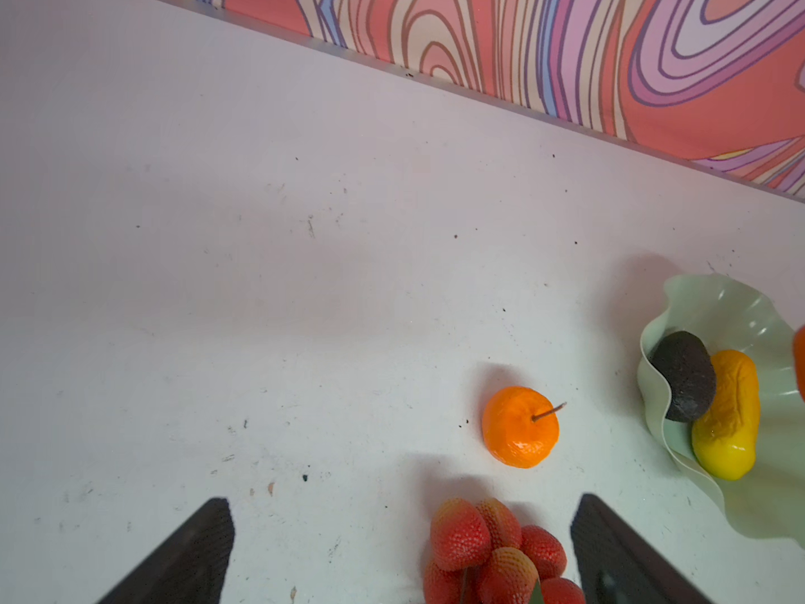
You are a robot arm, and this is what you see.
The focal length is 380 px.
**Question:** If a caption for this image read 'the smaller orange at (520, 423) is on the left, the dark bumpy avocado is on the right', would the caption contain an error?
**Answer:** no

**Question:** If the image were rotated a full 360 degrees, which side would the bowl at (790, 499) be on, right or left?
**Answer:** right

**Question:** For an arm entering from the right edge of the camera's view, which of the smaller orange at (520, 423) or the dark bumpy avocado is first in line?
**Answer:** the dark bumpy avocado

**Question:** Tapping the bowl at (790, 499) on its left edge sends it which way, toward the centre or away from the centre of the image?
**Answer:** away from the centre

